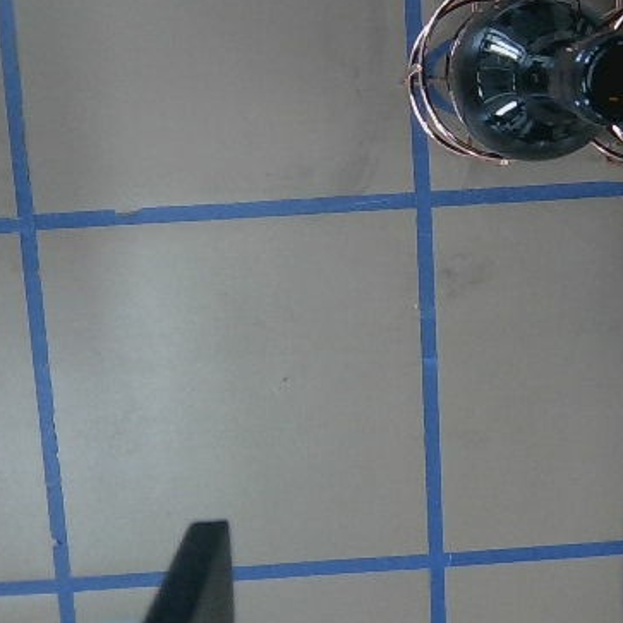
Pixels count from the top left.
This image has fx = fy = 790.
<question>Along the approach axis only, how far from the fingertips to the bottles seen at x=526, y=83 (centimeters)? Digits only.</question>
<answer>16.4</answer>
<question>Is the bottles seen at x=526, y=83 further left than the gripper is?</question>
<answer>No</answer>
